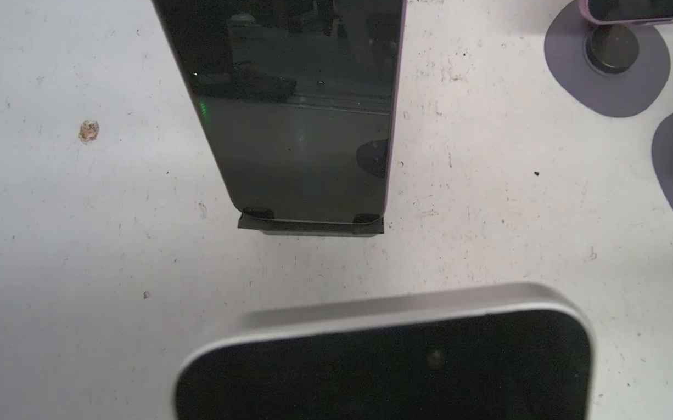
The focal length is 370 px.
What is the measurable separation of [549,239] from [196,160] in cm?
21.0

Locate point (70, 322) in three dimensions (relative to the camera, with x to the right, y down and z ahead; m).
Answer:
(-0.132, 0.055, 0.209)

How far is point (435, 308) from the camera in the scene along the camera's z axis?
0.062 meters

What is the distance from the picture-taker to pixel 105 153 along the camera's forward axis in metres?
0.234

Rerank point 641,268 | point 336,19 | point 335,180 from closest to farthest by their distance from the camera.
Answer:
point 336,19 < point 335,180 < point 641,268

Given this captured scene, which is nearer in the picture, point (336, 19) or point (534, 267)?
point (336, 19)

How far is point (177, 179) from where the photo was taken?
0.745ft

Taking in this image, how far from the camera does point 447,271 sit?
0.658 ft

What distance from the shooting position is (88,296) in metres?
0.212

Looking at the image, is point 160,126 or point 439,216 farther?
point 160,126

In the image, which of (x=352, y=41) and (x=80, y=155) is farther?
(x=80, y=155)

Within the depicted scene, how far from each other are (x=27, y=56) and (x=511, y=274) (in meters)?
0.303

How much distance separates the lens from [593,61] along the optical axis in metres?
0.230

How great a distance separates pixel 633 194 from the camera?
0.205 meters

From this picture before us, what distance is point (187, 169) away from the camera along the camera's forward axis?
8.99 inches

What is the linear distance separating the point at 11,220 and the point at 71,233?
0.100 feet

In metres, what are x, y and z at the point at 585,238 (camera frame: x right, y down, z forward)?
(0.150, 0.016, 0.200)

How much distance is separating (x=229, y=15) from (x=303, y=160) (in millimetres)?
58

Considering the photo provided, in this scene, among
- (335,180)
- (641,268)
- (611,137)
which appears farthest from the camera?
(611,137)

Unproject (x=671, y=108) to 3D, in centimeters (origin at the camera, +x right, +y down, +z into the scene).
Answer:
(22.4, -6.5, 22.0)

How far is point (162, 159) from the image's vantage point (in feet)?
0.758

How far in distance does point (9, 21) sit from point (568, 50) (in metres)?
0.345

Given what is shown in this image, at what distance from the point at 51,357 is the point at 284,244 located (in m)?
0.123
